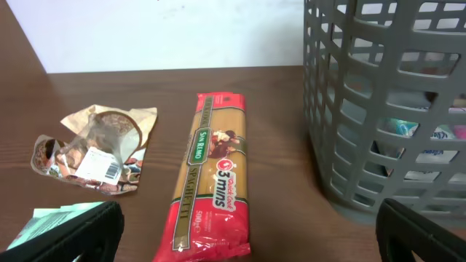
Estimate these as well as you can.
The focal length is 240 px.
Were the photo reflected across its vertical midline, where would the white label @ <99, 168> end up, left or right?
(1) right
(2) left
1

If this photo were mirrored by mistake, on which side of the spaghetti packet @ <206, 232> would the white label @ <99, 168> appear, left or right?
(1) right
(2) left
1

